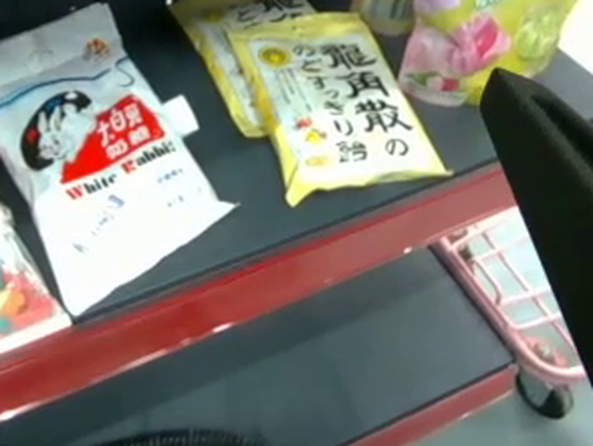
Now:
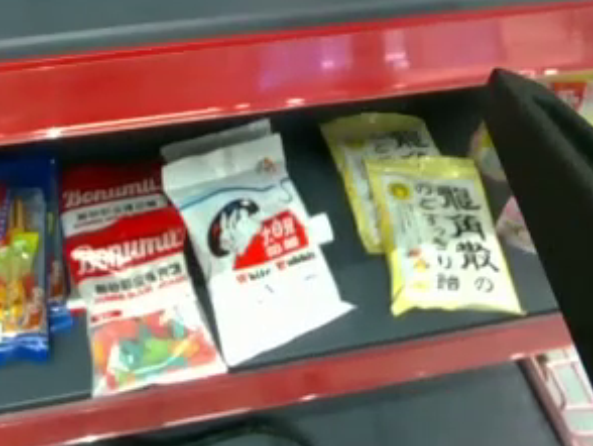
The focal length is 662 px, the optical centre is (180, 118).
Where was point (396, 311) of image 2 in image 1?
[293, 200]
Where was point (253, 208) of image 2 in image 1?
[82, 102]
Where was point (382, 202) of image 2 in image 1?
[254, 74]
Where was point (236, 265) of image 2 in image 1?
[66, 176]
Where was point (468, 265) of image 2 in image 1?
[374, 127]
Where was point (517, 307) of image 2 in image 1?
[441, 168]
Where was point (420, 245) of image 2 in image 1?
[310, 113]
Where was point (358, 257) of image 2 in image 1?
[233, 145]
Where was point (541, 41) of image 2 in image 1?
out of view
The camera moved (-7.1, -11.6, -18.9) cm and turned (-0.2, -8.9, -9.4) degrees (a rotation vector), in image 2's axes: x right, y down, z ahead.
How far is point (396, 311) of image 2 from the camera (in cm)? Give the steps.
Match in image 1: (293, 200)
Lens distortion: small
Without the rotation = (293, 200) rotated by (0.2, 8.9, 9.4) degrees = (386, 227)
Disparity in y = 227 − 311 = -84 px
Pixels from centre = 227 − 118 = 109 px
Depth = (focal length × move down − pixels from centre × move ahead) / disparity = (662 × (-11.6) − 109 × (-18.9)) / (-84) = (-7679.2 − (-2060.1)) / (-84) = -5619.1 / (-84) = 66.9 cm
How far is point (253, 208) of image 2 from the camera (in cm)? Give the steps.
Match in image 1: (82, 102)
Lens distortion: small
Without the rotation = (82, 102) rotated by (0.2, 8.9, 9.4) degrees = (189, 93)
Disparity in y = 93 − 208 = -115 px
Pixels from centre = 93 − 118 = -25 px
Depth = (focal length × move down − pixels from centre × move ahead) / disparity = (662 × (-11.6) − (-25) × (-18.9)) / (-115) = (-7679.2 − 472.5) / (-115) = -8151.7 / (-115) = 70.9 cm
